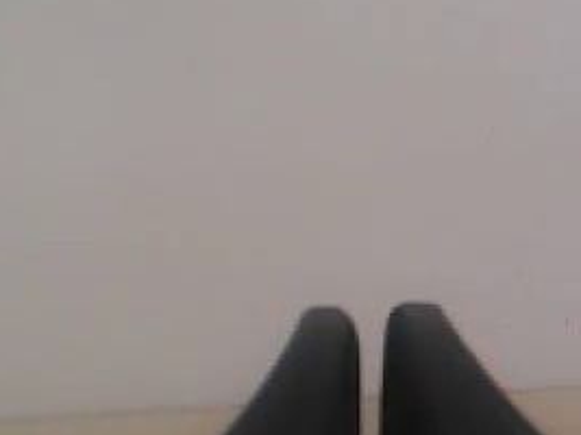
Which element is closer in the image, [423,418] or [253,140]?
[423,418]

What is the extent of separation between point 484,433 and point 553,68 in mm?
581

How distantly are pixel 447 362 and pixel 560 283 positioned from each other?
0.598 metres

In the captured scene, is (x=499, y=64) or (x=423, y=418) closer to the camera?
(x=423, y=418)

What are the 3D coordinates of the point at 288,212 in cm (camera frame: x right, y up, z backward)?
(-0.1, 0.4, -68.9)

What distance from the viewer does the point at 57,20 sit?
2.216 feet

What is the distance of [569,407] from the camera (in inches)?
26.52

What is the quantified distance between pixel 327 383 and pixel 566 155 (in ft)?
1.914

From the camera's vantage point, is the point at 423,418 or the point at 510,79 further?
the point at 510,79

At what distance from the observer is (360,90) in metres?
0.661

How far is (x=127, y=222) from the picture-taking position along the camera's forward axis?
2.319ft

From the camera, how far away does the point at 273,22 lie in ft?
2.155

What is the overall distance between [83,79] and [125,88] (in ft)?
0.087

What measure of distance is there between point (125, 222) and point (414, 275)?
7.51 inches

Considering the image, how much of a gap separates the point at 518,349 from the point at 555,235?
3.15 inches

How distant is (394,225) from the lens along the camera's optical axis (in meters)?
0.681

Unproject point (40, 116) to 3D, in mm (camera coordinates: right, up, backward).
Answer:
(-159, 65, -695)

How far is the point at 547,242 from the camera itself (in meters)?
0.670

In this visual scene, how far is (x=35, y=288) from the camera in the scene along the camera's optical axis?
2.391 ft

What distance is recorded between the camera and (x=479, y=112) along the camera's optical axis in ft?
2.143

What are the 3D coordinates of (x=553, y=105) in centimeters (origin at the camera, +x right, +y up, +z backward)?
(16.2, 6.9, -64.5)
